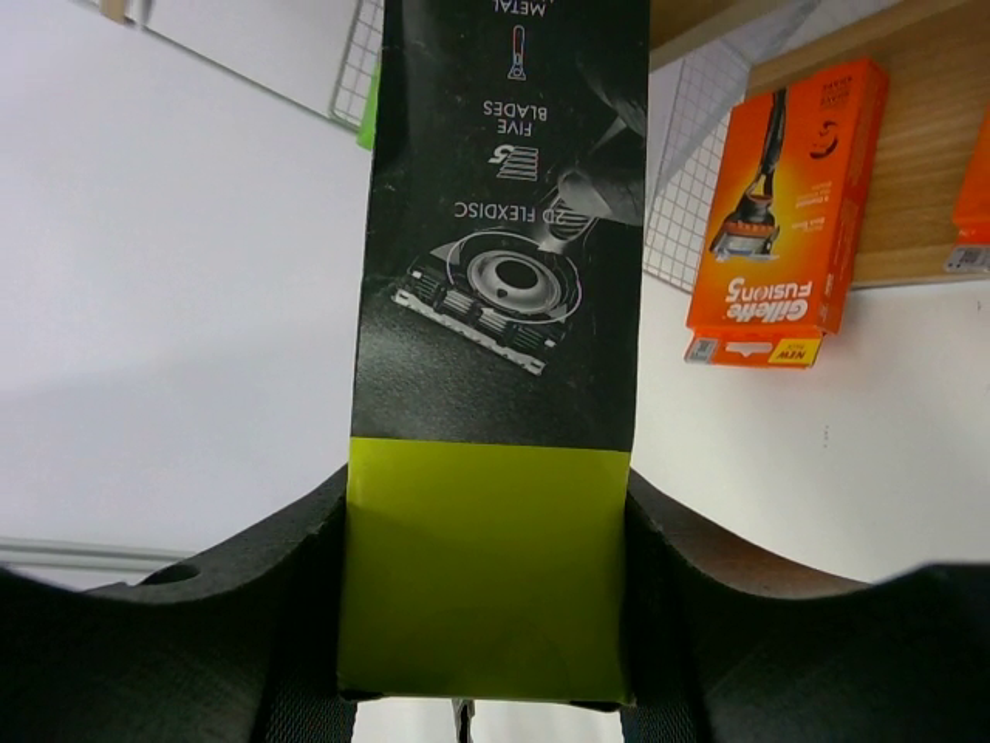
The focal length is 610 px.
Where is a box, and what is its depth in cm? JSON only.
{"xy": [775, 274], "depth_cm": 39.0}
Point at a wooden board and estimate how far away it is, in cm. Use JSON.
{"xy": [930, 42], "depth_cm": 36.2}
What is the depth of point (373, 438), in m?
0.104
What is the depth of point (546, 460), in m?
0.104
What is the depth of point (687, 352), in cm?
44.0
